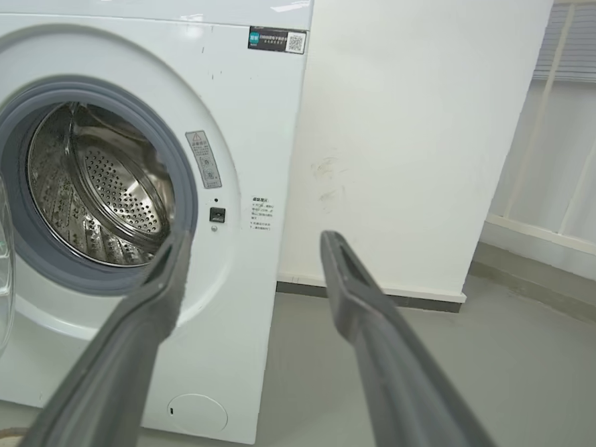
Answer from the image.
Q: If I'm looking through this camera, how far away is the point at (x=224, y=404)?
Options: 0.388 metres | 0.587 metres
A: 0.587 metres
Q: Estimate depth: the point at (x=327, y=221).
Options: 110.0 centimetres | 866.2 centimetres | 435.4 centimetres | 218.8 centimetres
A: 110.0 centimetres
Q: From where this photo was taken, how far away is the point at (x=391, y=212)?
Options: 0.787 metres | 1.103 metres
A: 1.103 metres
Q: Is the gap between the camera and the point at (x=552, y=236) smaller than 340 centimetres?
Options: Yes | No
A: Yes
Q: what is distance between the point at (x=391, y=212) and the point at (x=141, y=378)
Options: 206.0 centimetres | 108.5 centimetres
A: 108.5 centimetres
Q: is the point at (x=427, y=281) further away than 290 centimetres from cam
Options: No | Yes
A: No
